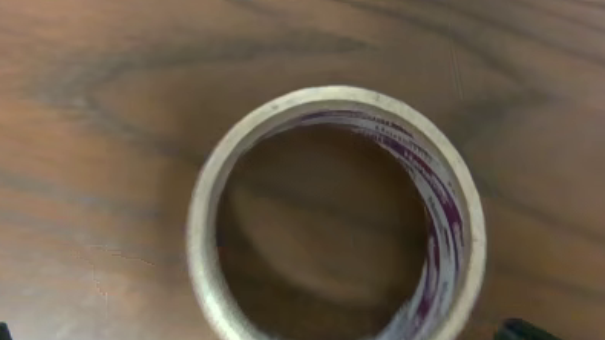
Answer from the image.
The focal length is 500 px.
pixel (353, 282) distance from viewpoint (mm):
173
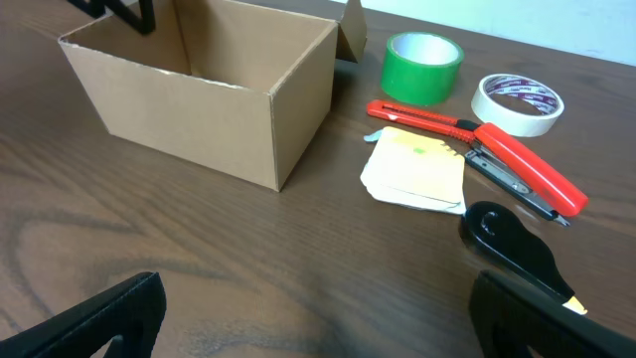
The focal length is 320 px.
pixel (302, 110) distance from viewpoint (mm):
279
